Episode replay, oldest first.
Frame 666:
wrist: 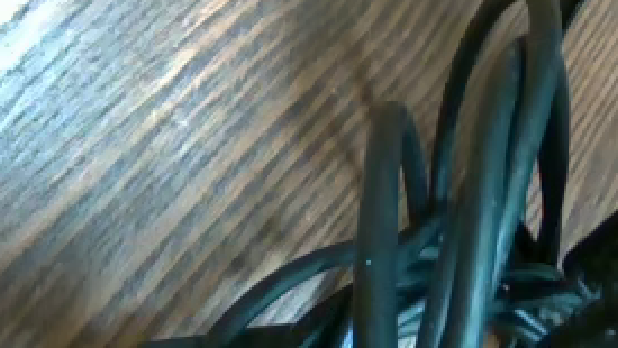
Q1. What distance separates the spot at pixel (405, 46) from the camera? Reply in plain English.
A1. The camera sees the spot at pixel (405, 46) at a depth of 0.165 meters.

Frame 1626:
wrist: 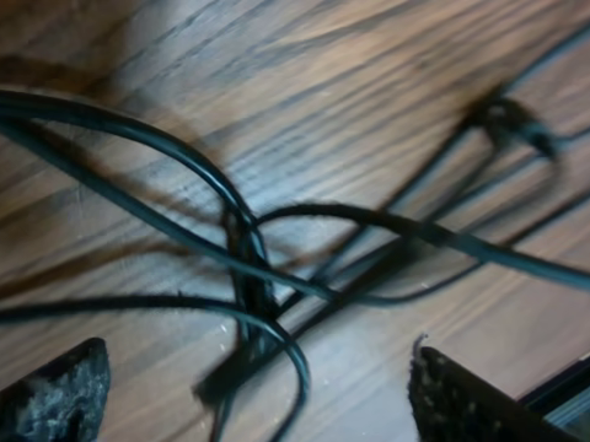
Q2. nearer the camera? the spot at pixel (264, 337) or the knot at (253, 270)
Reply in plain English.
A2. Between the spot at pixel (264, 337) and the knot at (253, 270), the one closer to the camera is the knot at (253, 270).

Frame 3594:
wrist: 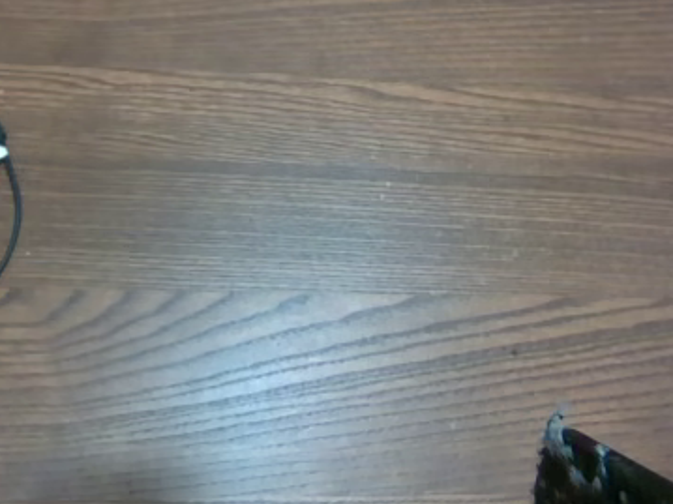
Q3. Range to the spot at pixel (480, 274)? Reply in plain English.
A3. The depth of the spot at pixel (480, 274) is 0.425 meters.

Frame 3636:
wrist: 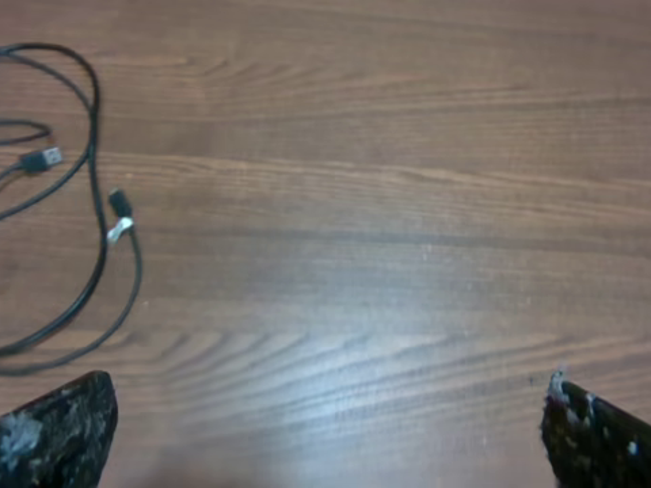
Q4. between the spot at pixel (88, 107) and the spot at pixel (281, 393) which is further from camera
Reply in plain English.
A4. Between the spot at pixel (88, 107) and the spot at pixel (281, 393), the object deeper in the scene is the spot at pixel (88, 107).

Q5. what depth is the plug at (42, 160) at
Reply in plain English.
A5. The plug at (42, 160) lies at roughly 0.376 meters from the camera.

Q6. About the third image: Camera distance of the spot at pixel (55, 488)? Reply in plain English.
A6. By my estimate, the spot at pixel (55, 488) is 0.317 meters from the camera.

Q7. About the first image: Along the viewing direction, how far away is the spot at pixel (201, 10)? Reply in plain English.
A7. In camera coordinates, the spot at pixel (201, 10) has a depth of 0.147 meters.

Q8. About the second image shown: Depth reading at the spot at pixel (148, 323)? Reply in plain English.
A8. The depth at the spot at pixel (148, 323) is 0.132 meters.

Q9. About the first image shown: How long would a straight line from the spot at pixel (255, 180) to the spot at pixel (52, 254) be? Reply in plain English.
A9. The Euclidean distance from the spot at pixel (255, 180) to the spot at pixel (52, 254) measures 0.039 meters.

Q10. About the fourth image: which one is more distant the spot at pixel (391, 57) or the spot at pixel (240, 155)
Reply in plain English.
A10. From the camera's viewpoint, the farther of the spot at pixel (391, 57) and the spot at pixel (240, 155) is the spot at pixel (391, 57).

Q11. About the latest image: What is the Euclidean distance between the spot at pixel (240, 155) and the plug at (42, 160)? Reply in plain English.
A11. The real-world distance between the spot at pixel (240, 155) and the plug at (42, 160) is approximately 0.165 meters.

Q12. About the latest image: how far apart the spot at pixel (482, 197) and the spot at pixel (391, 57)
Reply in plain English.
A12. From the spot at pixel (482, 197) to the spot at pixel (391, 57) it is 0.191 meters.

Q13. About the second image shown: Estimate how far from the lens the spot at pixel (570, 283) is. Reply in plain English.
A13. From where the picture was taken, the spot at pixel (570, 283) is about 0.263 meters away.

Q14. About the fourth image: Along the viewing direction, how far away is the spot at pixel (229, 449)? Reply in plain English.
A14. The camera sees the spot at pixel (229, 449) at a depth of 0.310 meters.

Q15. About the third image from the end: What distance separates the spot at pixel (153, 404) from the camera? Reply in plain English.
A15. The spot at pixel (153, 404) sits 0.156 meters from the camera.

